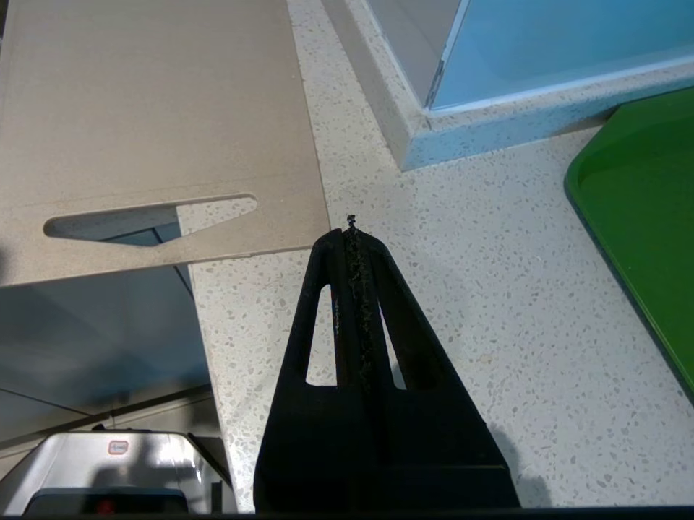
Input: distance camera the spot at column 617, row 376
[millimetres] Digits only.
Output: 310
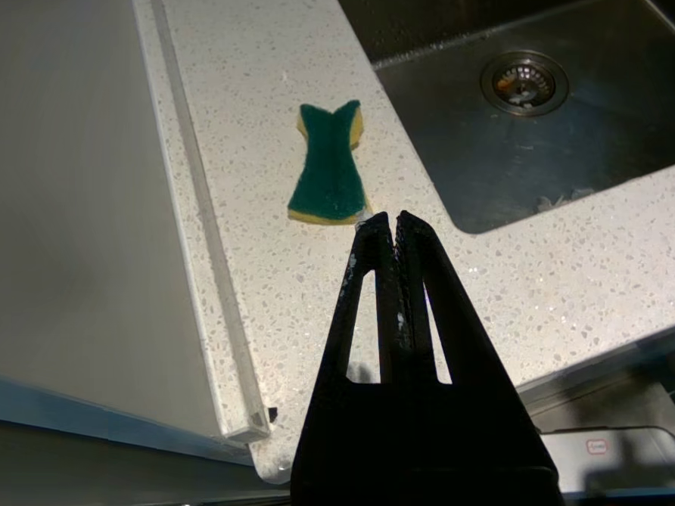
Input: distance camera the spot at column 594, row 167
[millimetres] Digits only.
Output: 591
